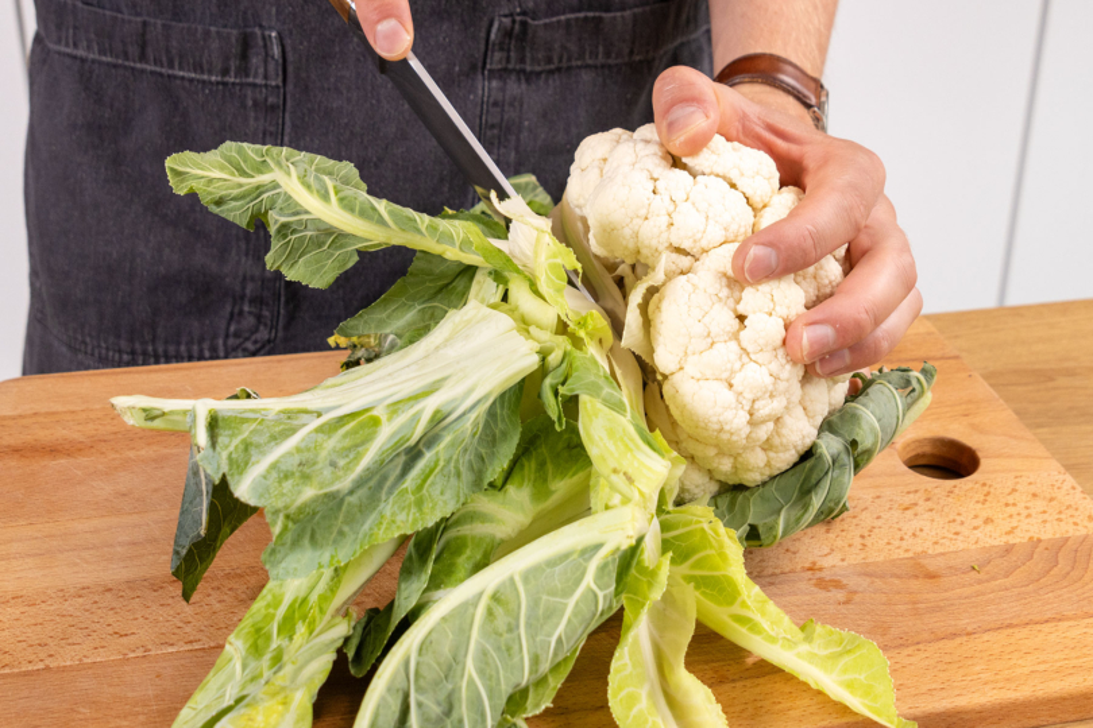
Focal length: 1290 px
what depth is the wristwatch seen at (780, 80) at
60.4 cm
